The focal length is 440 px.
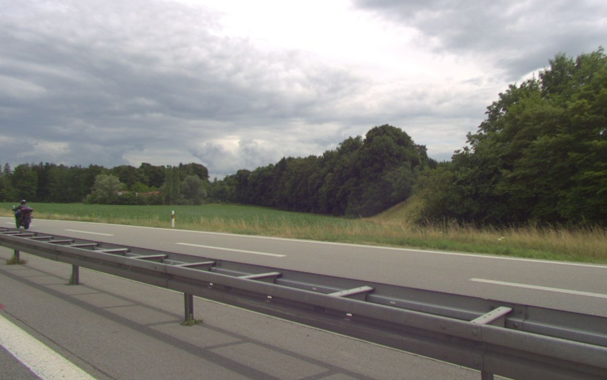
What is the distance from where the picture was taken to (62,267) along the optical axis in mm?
11502

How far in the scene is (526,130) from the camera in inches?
1122

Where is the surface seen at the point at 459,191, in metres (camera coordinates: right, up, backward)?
(11.25, -0.10, -31.09)

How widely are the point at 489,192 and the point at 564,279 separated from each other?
21.9m

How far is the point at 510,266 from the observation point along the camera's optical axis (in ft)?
35.5

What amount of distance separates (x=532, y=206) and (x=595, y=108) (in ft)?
24.0

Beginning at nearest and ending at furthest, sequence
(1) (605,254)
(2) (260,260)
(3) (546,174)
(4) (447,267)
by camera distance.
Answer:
1. (4) (447,267)
2. (2) (260,260)
3. (1) (605,254)
4. (3) (546,174)

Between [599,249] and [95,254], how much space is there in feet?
55.1

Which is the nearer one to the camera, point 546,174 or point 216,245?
point 216,245

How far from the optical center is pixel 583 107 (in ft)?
83.4

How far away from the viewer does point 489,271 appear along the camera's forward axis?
33.1 feet

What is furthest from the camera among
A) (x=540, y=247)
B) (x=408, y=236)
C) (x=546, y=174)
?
(x=546, y=174)

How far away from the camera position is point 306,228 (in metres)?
25.9

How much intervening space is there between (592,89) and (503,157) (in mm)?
6871

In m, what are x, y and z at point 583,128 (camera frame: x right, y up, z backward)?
(18.10, 3.85, -27.67)

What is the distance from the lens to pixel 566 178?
2655 centimetres

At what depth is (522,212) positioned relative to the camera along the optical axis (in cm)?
3045

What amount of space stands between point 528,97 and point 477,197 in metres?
8.85

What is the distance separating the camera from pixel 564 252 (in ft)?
53.1

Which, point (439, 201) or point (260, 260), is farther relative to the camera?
point (439, 201)

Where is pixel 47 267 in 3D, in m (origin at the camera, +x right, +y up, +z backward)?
(-6.40, -1.90, -11.27)

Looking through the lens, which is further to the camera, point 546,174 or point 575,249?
point 546,174

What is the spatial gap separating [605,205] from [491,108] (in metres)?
17.9
